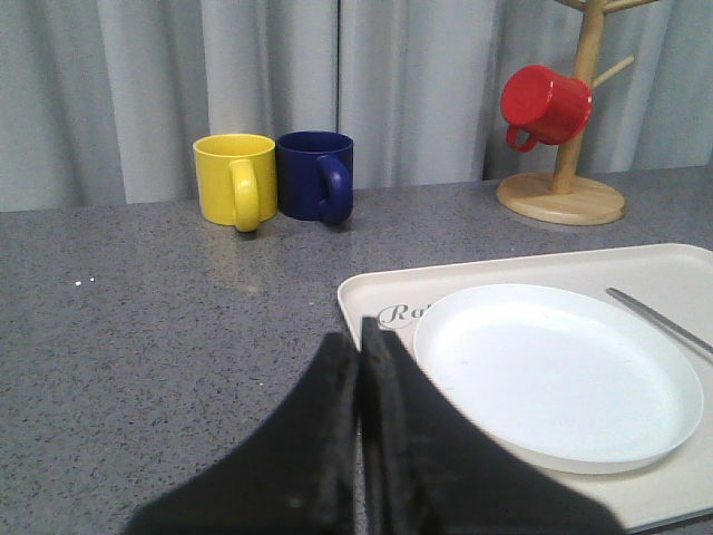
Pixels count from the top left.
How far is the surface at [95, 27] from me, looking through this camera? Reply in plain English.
In camera coordinates, the surface at [95, 27] has a depth of 59.4cm.
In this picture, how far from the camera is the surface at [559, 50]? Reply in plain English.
The estimated depth of the surface at [559, 50] from the camera is 70.3cm.
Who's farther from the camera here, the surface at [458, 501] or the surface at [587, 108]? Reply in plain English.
Of the surface at [458, 501] and the surface at [587, 108], the more remote from the camera is the surface at [587, 108].
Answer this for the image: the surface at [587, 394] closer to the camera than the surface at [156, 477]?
No
